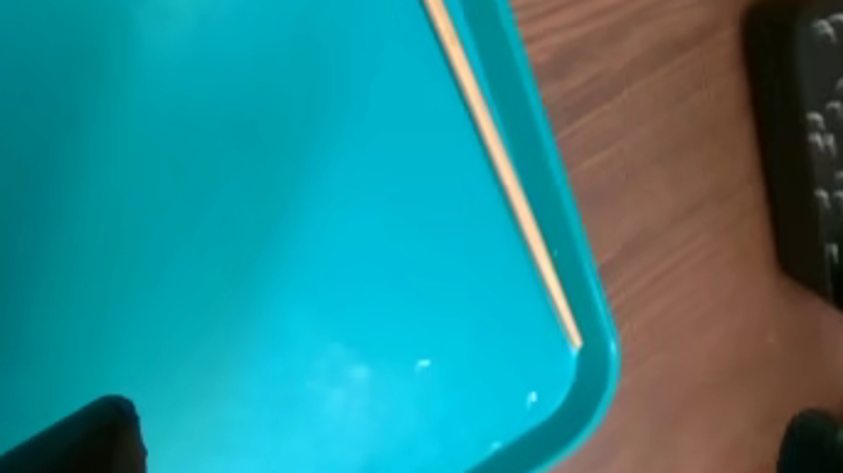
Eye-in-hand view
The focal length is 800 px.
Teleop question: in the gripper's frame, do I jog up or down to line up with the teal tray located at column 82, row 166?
Down.
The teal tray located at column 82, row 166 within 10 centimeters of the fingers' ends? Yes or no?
No.
